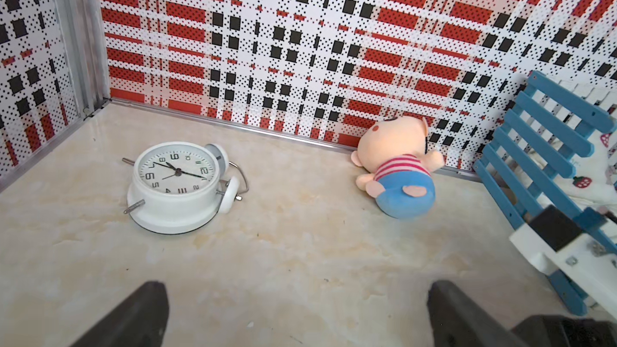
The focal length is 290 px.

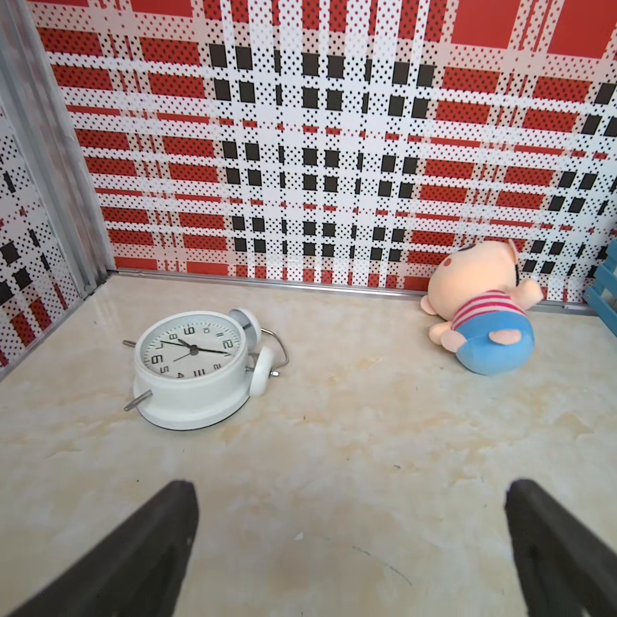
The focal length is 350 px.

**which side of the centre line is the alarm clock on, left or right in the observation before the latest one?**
left

